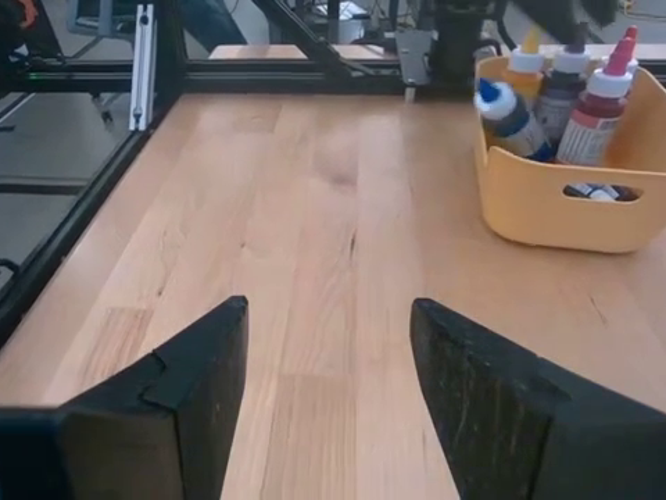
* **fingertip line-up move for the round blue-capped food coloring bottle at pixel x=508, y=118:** Right by 16.9 centimeters and up by 2.6 centimeters
